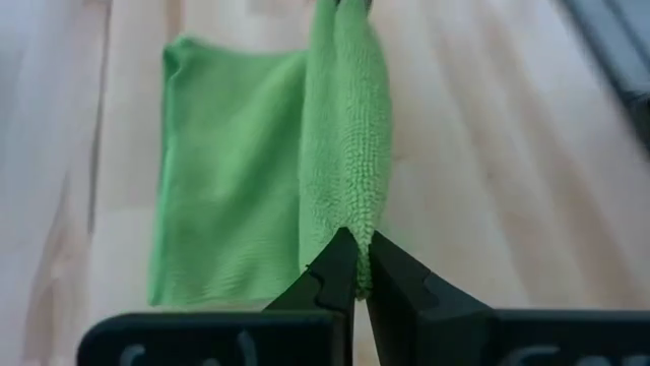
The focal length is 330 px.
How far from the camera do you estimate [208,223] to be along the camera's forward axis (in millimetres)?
163

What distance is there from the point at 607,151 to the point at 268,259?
0.249m

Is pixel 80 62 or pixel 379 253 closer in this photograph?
pixel 379 253

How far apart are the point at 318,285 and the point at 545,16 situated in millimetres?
336

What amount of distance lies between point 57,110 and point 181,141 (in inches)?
2.80

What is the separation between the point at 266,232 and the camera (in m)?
0.164

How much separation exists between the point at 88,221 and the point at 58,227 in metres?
0.013

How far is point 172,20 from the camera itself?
0.215m

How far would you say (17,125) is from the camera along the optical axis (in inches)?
6.75

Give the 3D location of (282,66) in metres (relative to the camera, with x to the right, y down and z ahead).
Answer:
(-0.027, -0.073, 0.200)

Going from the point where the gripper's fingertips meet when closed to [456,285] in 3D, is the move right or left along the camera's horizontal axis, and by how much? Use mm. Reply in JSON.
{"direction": "right", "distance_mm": 60}

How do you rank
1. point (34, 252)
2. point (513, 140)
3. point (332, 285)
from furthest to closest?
point (513, 140)
point (34, 252)
point (332, 285)

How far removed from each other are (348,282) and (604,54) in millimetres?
337

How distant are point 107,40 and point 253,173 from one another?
130mm

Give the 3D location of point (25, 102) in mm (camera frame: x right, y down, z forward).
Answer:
(-164, -46, 177)

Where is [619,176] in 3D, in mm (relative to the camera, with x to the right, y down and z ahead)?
(203, -7, 227)

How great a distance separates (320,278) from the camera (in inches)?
2.79

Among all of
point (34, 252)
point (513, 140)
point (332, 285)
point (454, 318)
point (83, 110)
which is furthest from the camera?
point (513, 140)

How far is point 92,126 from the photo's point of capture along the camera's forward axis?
178 millimetres

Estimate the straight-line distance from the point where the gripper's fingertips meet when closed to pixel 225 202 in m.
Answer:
0.086

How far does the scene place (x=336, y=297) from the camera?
6.2cm

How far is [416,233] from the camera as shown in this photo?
0.185 metres

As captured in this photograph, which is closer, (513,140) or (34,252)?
(34,252)

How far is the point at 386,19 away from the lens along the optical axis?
0.249 m

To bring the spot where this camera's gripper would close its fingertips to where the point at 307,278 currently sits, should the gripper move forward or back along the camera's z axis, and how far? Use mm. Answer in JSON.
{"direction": "back", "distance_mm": 38}

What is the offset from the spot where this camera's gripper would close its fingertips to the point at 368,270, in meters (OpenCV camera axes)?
(0.001, 0.003, -0.022)
